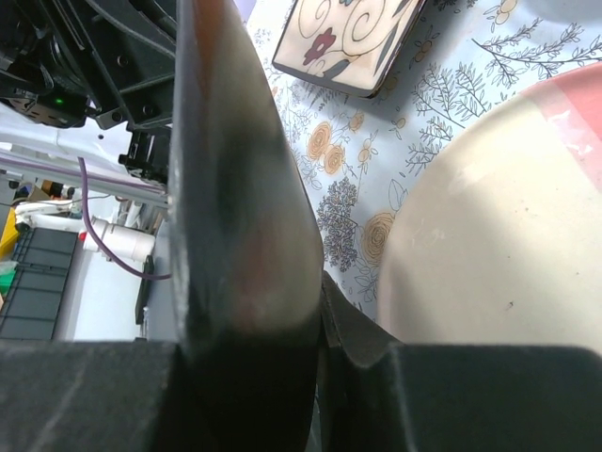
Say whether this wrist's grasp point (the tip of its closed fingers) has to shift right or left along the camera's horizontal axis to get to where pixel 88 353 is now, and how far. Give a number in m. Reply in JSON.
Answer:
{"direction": "left", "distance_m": 0.018}

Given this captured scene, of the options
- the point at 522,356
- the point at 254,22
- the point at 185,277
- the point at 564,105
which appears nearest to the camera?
the point at 522,356

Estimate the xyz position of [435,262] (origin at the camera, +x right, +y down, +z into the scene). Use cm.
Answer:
(8.1, 1.9, 22.2)

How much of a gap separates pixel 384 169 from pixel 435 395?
0.26m

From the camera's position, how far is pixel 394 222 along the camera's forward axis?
0.807 ft

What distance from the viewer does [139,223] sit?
1.09m

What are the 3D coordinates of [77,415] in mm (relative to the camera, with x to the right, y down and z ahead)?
(-19, 15, 30)

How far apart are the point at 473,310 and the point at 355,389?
6.67 inches

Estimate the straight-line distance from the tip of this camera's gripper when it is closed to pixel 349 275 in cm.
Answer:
14.4

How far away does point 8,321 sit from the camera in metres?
2.30

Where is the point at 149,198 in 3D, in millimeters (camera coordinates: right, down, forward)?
(-352, -74, 853)

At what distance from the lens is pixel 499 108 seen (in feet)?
0.65

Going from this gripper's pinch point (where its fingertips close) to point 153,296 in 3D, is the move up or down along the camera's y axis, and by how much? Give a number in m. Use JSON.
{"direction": "down", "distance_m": 0.135}

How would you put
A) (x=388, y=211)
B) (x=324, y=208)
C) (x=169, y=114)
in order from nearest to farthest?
(x=169, y=114), (x=388, y=211), (x=324, y=208)

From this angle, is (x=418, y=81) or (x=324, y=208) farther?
(x=324, y=208)

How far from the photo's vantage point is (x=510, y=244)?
0.19 metres

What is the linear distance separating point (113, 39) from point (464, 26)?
22.2 centimetres

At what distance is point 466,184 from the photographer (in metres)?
0.21

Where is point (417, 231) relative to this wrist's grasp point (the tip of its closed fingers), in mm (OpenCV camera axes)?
(75, -18, 86)

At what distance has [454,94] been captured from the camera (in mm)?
239

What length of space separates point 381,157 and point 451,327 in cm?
14.0

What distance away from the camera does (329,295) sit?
0.11 metres

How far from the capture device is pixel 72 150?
48.3cm

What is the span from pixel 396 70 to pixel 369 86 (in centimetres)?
5.6

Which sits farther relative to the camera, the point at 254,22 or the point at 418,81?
the point at 254,22

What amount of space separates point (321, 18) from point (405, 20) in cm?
14.3
